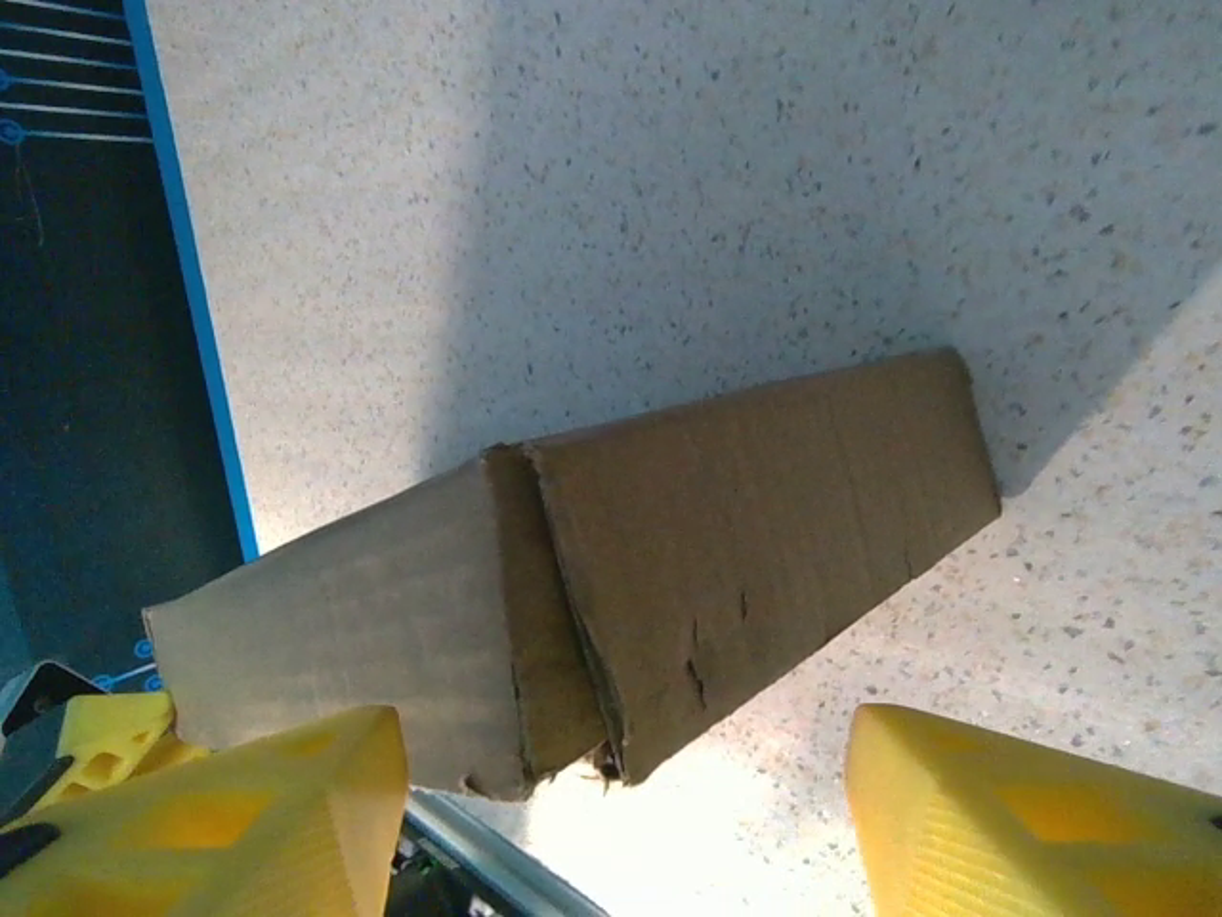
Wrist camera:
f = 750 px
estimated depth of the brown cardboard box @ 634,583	11.6 cm
